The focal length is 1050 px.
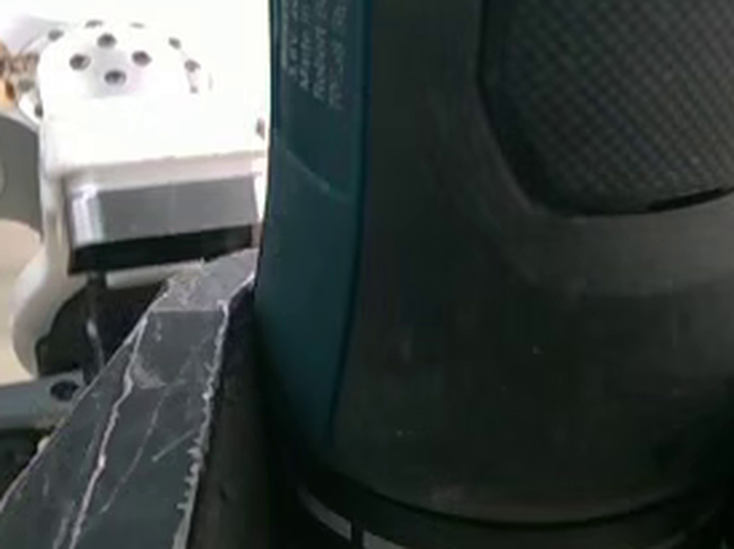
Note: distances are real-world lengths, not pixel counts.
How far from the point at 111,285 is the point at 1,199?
0.278 feet

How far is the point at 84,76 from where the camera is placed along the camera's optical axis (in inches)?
10.85

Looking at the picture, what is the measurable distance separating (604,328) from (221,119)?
0.678 ft

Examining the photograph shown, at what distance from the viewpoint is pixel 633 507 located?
0.241 ft

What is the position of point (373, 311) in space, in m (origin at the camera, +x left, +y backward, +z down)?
(-0.001, -0.068, 0.002)

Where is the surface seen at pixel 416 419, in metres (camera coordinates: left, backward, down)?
(-0.003, -0.070, 0.009)

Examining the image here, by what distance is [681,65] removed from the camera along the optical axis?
0.059 meters

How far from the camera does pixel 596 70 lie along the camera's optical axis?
0.191 feet

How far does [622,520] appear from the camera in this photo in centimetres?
7.4

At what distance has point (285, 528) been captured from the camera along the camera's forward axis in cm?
8.4

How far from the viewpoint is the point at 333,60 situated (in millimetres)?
63

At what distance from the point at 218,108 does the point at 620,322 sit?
21.3 cm

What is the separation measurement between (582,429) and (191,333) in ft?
0.092

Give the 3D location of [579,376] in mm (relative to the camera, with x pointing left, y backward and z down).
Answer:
(-14, -67, 6)

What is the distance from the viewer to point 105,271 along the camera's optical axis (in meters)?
0.237

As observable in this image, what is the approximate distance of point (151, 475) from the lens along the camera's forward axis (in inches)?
2.52

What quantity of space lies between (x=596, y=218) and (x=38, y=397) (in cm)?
18.5
